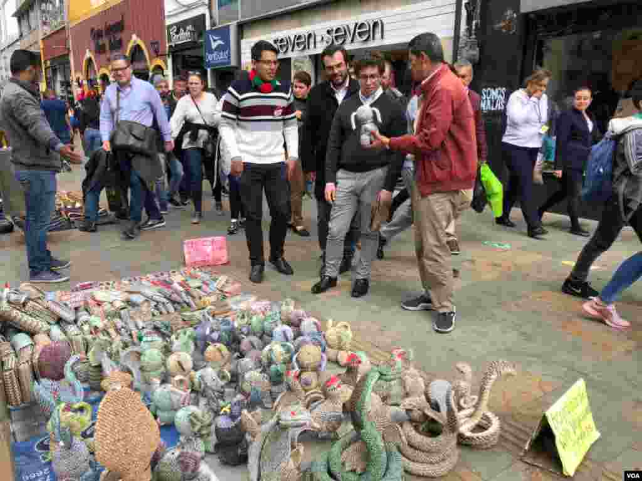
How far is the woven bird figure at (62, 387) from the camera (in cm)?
235.9
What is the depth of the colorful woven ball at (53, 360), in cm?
256.6
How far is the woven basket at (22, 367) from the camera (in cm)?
247.9
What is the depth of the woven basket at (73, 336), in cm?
283.0
